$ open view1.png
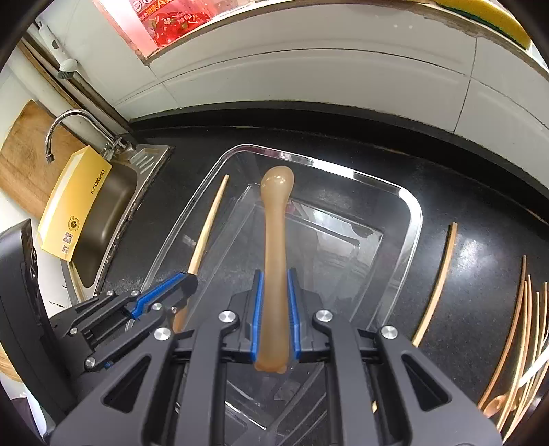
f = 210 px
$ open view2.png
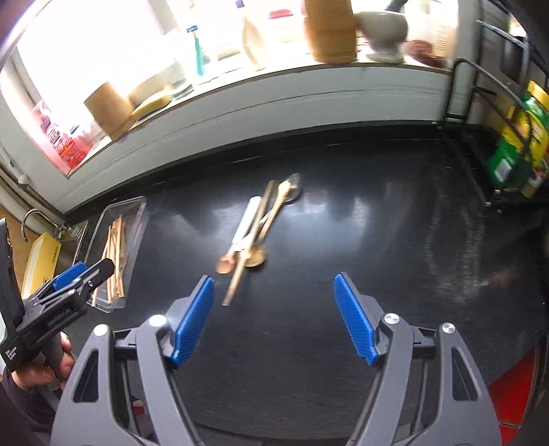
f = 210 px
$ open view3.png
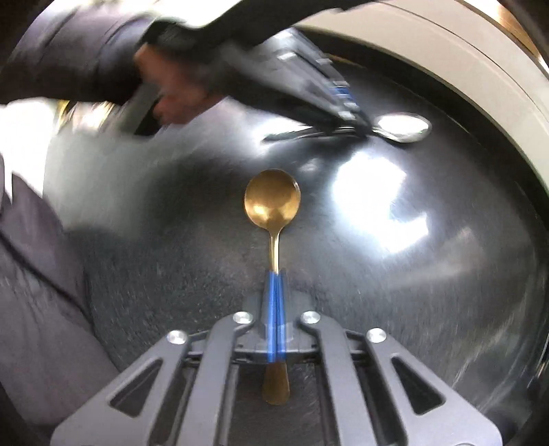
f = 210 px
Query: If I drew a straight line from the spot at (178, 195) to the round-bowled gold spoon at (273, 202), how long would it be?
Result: About 8.4 cm.
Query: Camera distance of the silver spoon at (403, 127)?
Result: About 16.5 cm.
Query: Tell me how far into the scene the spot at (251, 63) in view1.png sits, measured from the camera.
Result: About 19.5 cm.
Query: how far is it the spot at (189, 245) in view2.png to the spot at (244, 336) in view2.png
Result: About 19.5 cm.
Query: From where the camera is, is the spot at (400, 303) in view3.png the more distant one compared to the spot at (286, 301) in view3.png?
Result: Yes.
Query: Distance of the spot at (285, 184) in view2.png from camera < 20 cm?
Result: No.
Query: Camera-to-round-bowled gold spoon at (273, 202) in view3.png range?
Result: About 14.9 cm.
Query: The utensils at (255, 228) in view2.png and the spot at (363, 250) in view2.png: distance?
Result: About 17.0 cm.
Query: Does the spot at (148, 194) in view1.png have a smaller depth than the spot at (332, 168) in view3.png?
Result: No.
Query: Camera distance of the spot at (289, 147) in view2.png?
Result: About 42.1 cm.
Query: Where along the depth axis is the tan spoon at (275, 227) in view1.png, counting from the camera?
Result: About 13.3 cm.
